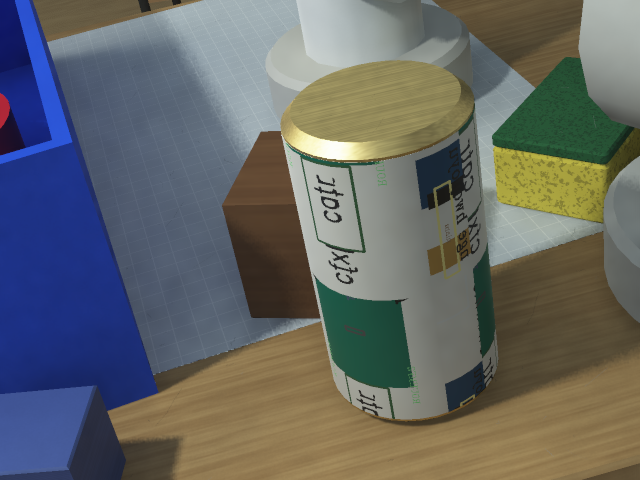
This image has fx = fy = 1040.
The can @ column 396, row 235 is how far from the camera in cm? Answer in a sentence.
Answer:
That's 33.9 cm.
How far off is the can @ column 396, row 235 from the sponge @ column 561, row 149 in cm? Tell me briefly.
Answer:
About 15.4 cm apart.
What's the depth of the sponge @ column 561, row 149 in this frame in cm? Tell me briefly.
Answer:
Somewhere near 46.3 cm.
Does the surface at column 559, row 162 appear deeper in the image than the surface at column 545, row 403?
Answer:
Yes
If I drew a straight line from the surface at column 254, row 256 to the surface at column 416, row 66, how long would it be in cm? Tell me briefly.
Answer:
About 11.9 cm, straight-line.
Compared to the surface at column 254, row 256, how much farther from the lens is the surface at column 512, row 103 in cm? Answer in a sentence.
Answer:
I'd say 14.4 cm.
How far into the scene is the surface at column 482, row 134, counting from the camera in cm? Answer in a sentence.
Answer:
Its depth is about 56.0 cm.
